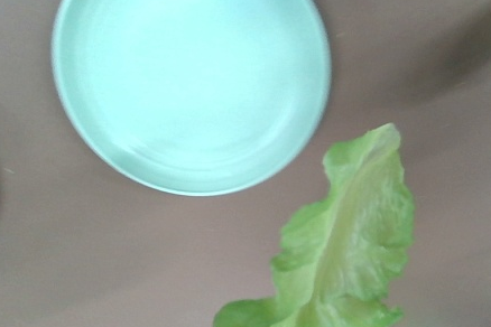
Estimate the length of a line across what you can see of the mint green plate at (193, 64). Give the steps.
Physical span ≈ 20.2 cm
Edge pixels: (53, 67), (330, 67)
Span in the image = 330 - 53 = 277 px
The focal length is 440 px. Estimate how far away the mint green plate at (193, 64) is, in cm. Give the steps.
Depth = focal length * physical span / span in the image = 440 * 20.2 / 277 = 32.1 cm
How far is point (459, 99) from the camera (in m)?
0.404
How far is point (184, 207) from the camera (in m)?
0.414
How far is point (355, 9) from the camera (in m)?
0.345
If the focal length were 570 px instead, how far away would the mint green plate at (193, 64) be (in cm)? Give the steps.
Depth = focal length * physical span / span in the image = 570 * 20.2 / 277 = 41.6 cm
